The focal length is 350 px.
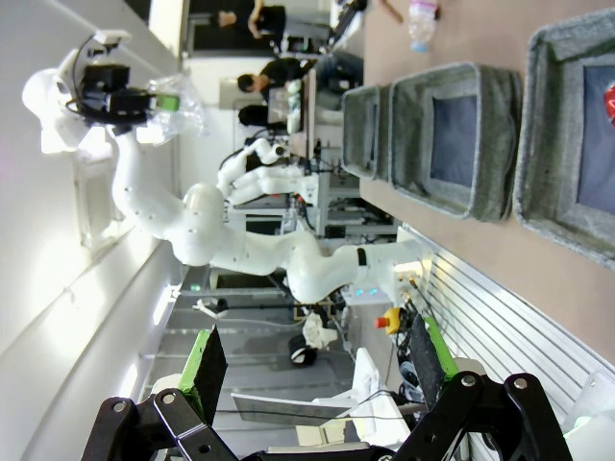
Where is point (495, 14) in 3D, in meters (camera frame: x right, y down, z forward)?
(0.294, -0.348, 0.409)

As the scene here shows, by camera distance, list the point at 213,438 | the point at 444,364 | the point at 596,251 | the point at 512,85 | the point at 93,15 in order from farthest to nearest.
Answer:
the point at 93,15 → the point at 512,85 → the point at 596,251 → the point at 444,364 → the point at 213,438

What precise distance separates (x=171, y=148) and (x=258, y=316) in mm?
3103

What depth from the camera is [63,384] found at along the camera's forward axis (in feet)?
5.974

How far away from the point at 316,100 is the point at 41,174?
6.471 ft

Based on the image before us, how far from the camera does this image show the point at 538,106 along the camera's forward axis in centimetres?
30.5

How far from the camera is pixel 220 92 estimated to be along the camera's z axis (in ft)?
18.426

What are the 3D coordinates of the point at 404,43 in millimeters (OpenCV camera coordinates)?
(235, -470, 734)

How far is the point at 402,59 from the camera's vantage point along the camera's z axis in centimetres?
75.5

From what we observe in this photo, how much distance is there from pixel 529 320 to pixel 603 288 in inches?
11.87

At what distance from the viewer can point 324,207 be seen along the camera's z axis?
95.83 inches

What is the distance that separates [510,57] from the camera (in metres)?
0.399

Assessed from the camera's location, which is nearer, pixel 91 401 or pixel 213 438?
pixel 213 438

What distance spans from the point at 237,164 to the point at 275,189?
0.346 meters

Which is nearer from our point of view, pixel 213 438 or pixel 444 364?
pixel 213 438

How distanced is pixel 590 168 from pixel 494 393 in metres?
0.346

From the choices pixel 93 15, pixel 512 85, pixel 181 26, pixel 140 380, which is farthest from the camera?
pixel 181 26

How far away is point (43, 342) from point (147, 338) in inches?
80.92

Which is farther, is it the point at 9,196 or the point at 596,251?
the point at 9,196

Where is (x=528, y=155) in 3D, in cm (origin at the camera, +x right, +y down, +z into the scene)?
(23.9, -9.0, 31.9)

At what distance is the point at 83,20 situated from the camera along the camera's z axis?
2182 millimetres

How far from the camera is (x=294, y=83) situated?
258.4 cm

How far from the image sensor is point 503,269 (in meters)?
0.462
